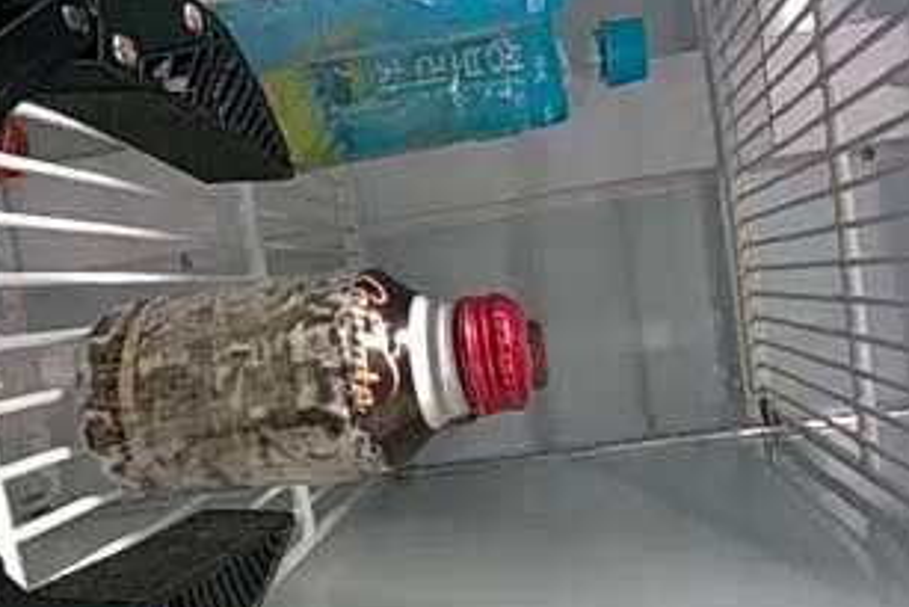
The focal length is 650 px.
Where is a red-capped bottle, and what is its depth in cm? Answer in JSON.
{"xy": [238, 380], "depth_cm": 18.0}
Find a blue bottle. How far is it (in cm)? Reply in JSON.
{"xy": [427, 84], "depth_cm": 31.2}
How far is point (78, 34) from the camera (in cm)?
10.8
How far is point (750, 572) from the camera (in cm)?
25.4
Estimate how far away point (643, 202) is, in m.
0.482
